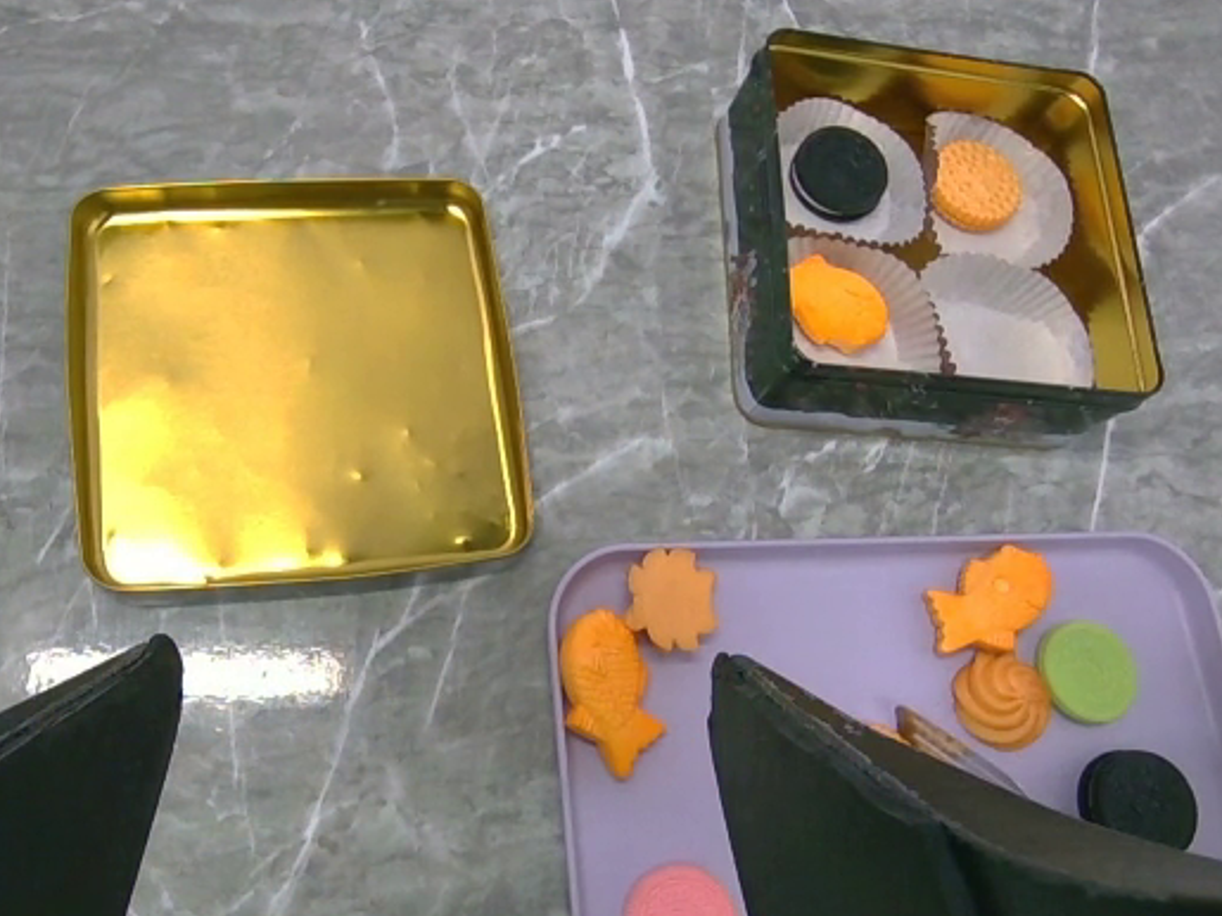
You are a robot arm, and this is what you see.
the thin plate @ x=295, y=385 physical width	7 inches
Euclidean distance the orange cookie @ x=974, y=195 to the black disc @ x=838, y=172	3 inches
